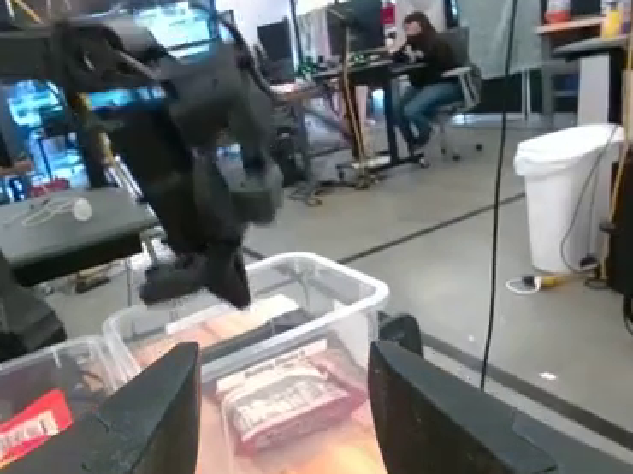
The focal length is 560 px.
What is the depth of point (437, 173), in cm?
459.6
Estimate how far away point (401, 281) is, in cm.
281.6
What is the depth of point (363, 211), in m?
4.03
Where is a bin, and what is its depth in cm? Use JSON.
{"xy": [563, 161], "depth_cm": 230.6}
